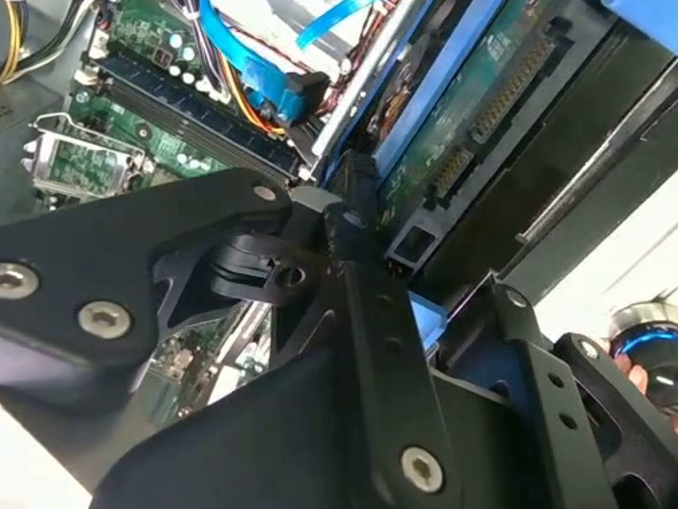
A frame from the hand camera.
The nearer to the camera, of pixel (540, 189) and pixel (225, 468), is pixel (225, 468).
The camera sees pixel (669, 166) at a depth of 16.6 cm.
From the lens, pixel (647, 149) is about 16.4 cm away.
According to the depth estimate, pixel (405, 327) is 8.6 cm from the camera.
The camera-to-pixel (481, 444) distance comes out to 7.9 cm.
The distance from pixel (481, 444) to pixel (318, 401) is 2.6 cm.
